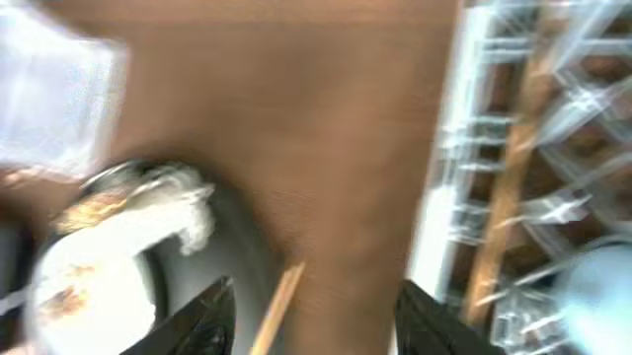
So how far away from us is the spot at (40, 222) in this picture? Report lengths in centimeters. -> around 44.7 centimeters
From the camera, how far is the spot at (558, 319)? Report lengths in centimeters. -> around 19.8 centimeters
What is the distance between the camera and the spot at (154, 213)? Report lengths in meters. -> around 0.331 meters
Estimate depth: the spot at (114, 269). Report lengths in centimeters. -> around 36.3 centimeters
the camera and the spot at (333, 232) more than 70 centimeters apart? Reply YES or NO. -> NO
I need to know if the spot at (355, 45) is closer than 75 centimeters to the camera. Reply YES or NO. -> YES
